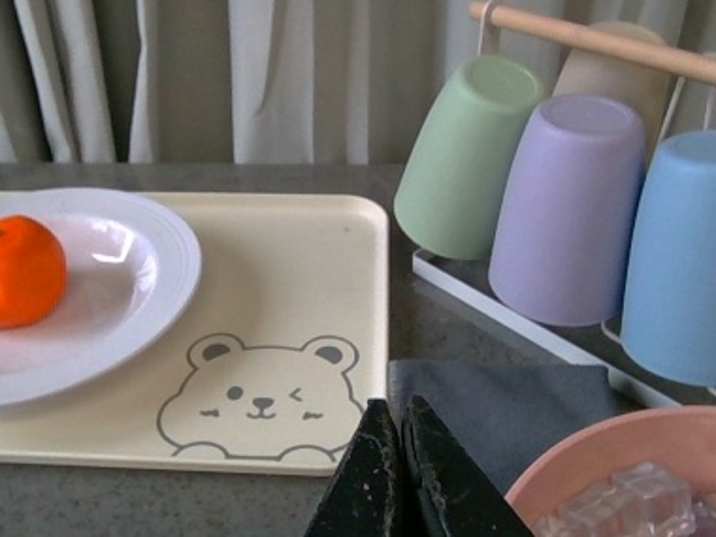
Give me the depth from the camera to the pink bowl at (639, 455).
Close to 11 in.
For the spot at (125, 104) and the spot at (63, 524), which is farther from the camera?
Probably the spot at (125, 104).
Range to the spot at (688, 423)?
Its depth is about 11 in.
